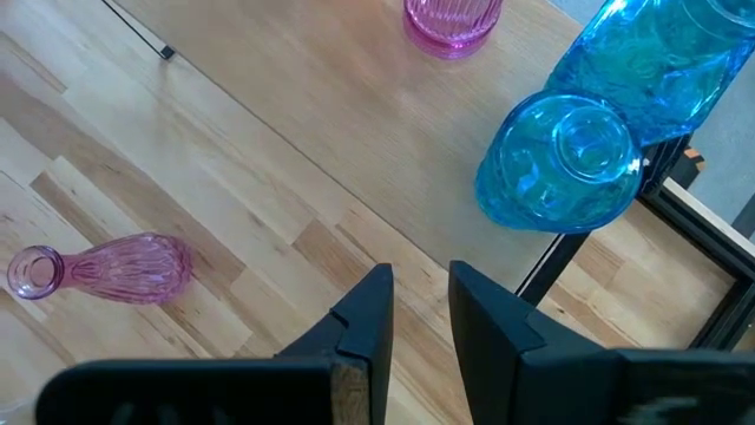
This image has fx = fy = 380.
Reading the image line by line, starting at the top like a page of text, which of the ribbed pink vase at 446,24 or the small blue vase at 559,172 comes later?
The small blue vase
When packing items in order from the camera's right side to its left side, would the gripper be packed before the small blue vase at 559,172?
No
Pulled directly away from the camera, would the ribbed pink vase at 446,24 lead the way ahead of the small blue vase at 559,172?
Yes
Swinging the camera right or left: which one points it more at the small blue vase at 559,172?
Right
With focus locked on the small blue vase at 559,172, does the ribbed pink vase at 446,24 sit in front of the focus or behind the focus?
Behind the focus
